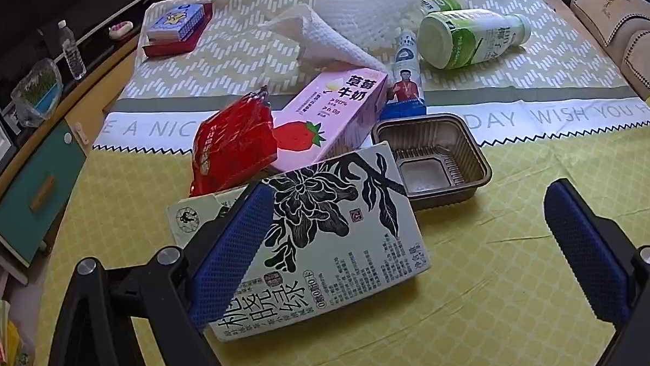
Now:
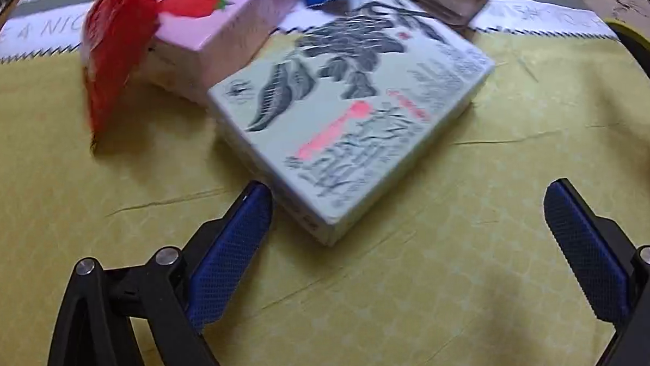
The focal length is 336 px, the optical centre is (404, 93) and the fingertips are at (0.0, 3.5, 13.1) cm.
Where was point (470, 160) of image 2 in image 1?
[509, 254]
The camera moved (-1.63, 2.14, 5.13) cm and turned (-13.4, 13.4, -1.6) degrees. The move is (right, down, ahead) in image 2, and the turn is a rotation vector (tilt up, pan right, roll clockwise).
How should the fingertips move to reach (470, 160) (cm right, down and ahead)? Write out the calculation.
Match in image 1: (509, 254)
Lens distortion: too large to triangulate
Depth ≈ 16.4 cm
Right of the camera ≈ 3.3 cm
Down from the camera ≈ 3.4 cm
From the fingertips = (right, down, depth) − fingertips = (3.3, 3.4, 16.4) − (0.0, 3.5, 13.1) = (3.3, -0.1, 3.3) cm
Between the fingers? no
